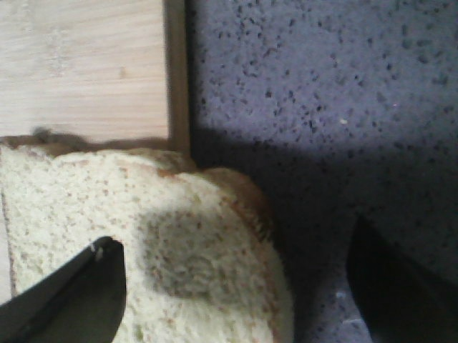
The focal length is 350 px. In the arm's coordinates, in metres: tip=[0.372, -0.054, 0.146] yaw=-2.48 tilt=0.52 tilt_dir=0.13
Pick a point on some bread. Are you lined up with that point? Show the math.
Bread: pixel (205, 279)
Spot straight below the gripper: (236, 259)
Error right in the image ~ -0.012 m
Error up in the image ~ -0.009 m
Image right, in the arm's axes = (cos(yaw), sin(yaw)) = (cos(-2.48), sin(-2.48)) = (-0.789, -0.614)
Image up, in the arm's axes = (-sin(yaw), cos(yaw)) = (0.614, -0.789)
Move = error right * image right + error up * image up = -0.012 * (-0.789, -0.614) + (-0.009) * (0.614, -0.789) = (0.004, 0.014) m
New position = tip + move = (0.372, -0.054) + (0.004, 0.014) = (0.376, -0.040) m
Distance to move = sqrt(0.004**2 + 0.014**2) = 0.015 m
Lined up (within 0.02 m)? 0.015 < 0.02, so yes
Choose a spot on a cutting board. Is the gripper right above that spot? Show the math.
Cutting board: pixel (93, 69)
Spot straight below the gripper: (236, 259)
Error right in the image ~ -0.078 m
Error up in the image ~ 0.071 m
Image right, in the arm's axes = (cos(yaw), sin(yaw)) = (cos(-2.48), sin(-2.48)) = (-0.789, -0.614)
Image up, in the arm's axes = (-sin(yaw), cos(yaw)) = (0.614, -0.789)
Move = error right * image right + error up * image up = -0.078 * (-0.789, -0.614) + 0.071 * (0.614, -0.789) = (0.105, -0.008) m
New position = tip + move = (0.372, -0.054) + (0.105, -0.008) = (0.477, -0.062) m
Distance to move = sqrt(0.105**2 + (-0.008)**2) = 0.105 m
Lined up (within 0.02 m)? 0.105 >= 0.02, so no
